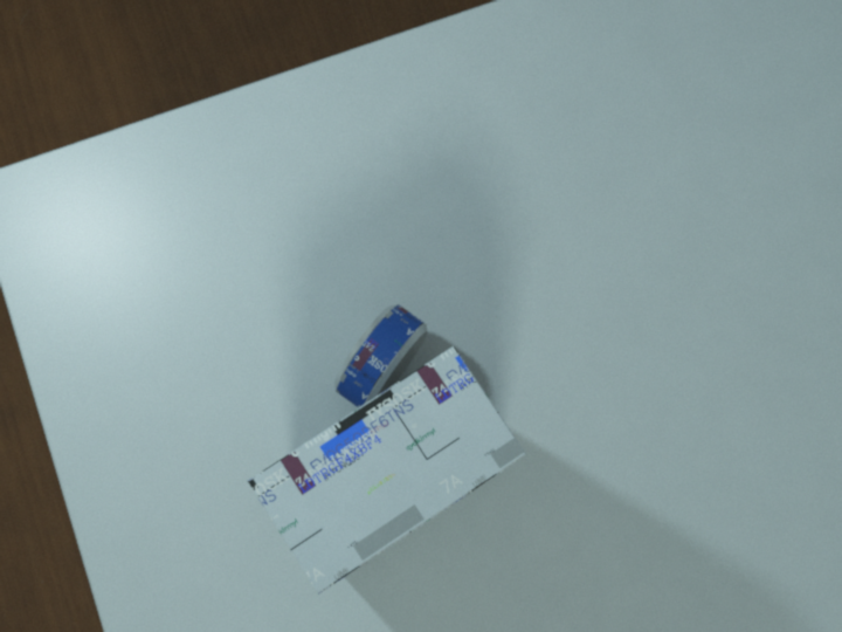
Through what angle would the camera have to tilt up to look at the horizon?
~79 degrees

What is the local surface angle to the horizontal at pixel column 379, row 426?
~0 degrees

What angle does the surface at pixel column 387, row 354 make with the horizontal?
~1 degree

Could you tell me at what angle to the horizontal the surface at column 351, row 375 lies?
~40 degrees

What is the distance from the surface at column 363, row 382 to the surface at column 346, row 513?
~18 cm

